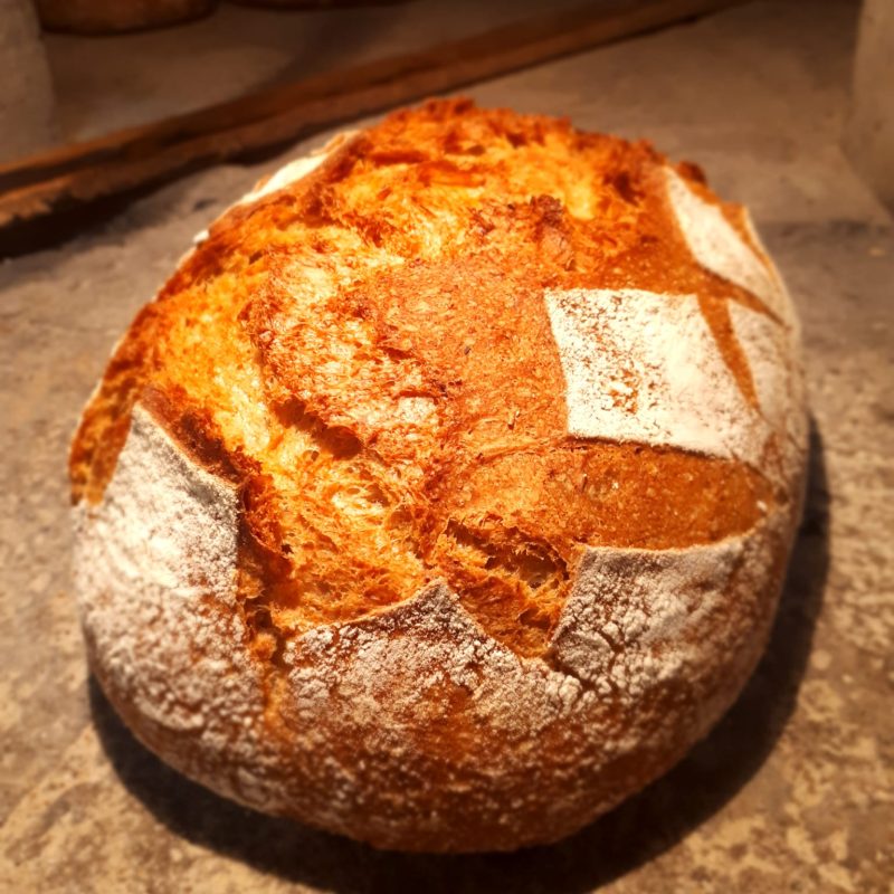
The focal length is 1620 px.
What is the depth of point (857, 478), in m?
0.679
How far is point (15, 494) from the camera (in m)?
0.681
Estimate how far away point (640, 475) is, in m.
0.514
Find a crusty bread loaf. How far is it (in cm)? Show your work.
Position in the image: (445, 481)
Opposite edges: (182, 771), (713, 196)
Span in the image = √((713 − 182)² + (771 − 196)²) = 783 px
True span ≈ 25.0 cm
Distance from the camera = focal length × true span ÷ span in the image = 1620 × 25.0 ÷ 783 = 51.7 cm
